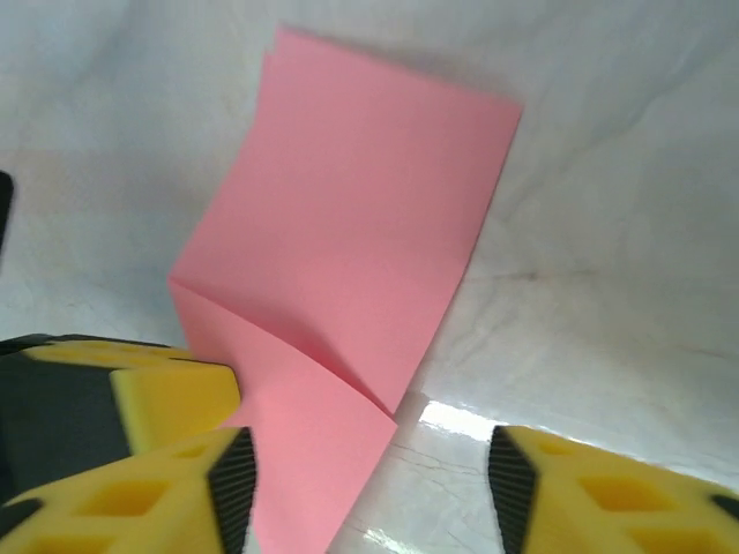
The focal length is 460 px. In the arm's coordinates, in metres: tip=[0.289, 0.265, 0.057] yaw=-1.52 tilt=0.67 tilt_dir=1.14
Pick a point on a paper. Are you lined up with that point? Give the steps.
Paper: at (331, 242)
Where the gripper would land if lowered vertically: (470, 371)
Error right in the picture: about -0.050 m
Error up in the picture: about 0.037 m
Picture right, in the arm's axes = (cos(yaw), sin(yaw)) = (cos(-1.52), sin(-1.52)) = (0.051, -0.999)
Picture up, in the arm's axes = (-sin(yaw), cos(yaw)) = (0.999, 0.051)
Move = error right * picture right + error up * picture up = -0.050 * (0.051, -0.999) + 0.037 * (0.999, 0.051) = (0.034, 0.052) m
Target = tip + move = (0.289, 0.265) + (0.034, 0.052) = (0.323, 0.317) m
Length of the move = sqrt(0.034^2 + 0.052^2) = 0.062 m
Lined up (within 0.02 m)? 0.062 >= 0.02, so no
